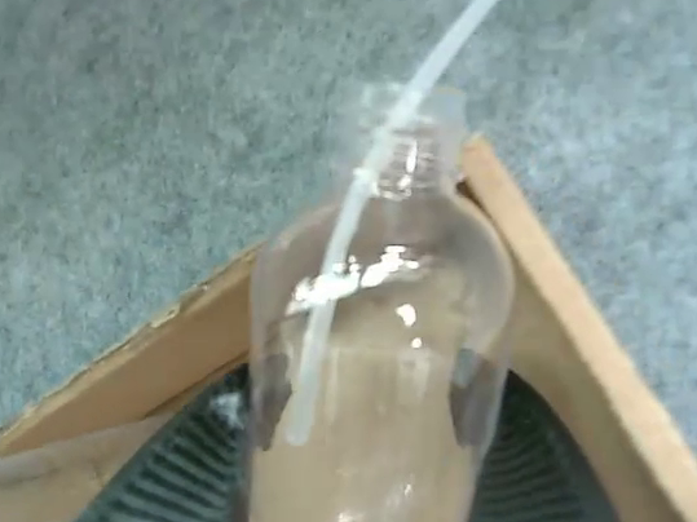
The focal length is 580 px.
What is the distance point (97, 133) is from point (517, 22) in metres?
0.128

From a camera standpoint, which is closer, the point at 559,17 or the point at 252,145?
the point at 559,17

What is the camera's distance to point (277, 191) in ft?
0.510

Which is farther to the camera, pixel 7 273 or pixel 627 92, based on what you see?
pixel 7 273

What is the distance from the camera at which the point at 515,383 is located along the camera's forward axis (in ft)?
0.376

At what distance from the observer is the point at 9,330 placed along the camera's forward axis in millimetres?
198

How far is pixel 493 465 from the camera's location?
0.307 ft

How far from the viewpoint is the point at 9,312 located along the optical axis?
0.198m

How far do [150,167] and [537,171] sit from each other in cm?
11.1

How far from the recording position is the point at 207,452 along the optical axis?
0.313ft

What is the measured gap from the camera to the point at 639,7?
119 millimetres

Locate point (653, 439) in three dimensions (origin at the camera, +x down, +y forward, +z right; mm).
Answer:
(25, 80, 42)

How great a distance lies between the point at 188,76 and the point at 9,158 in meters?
0.077

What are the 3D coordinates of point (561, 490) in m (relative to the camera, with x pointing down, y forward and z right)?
(0.034, 0.086, 0.032)

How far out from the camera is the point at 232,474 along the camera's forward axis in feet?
0.304

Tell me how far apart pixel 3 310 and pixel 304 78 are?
0.131 m

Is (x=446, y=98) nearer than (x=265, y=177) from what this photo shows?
Yes

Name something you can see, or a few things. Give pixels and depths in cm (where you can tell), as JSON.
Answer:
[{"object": "thin white dip tube", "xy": [342, 229]}, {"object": "clear bottle", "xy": [384, 337]}, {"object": "cardboard box", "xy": [560, 312], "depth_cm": 8.5}]
